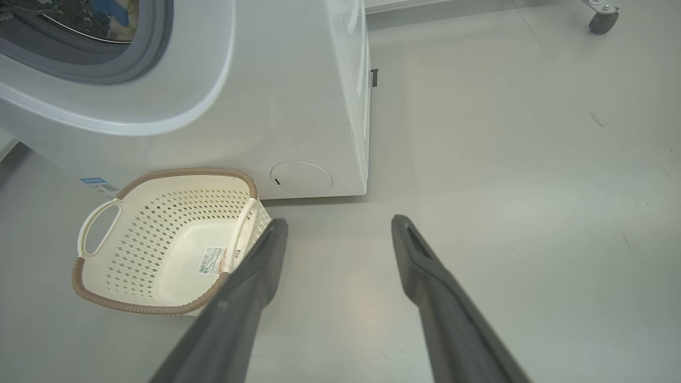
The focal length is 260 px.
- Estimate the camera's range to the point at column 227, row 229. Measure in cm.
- Approx. 53.3 centimetres
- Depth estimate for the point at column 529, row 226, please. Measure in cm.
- Approx. 42.4 centimetres
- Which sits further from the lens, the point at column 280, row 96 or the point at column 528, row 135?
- The point at column 528, row 135
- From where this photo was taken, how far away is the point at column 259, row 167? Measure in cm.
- Approx. 43.5 centimetres
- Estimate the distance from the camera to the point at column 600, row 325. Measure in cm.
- Approx. 33.0 centimetres
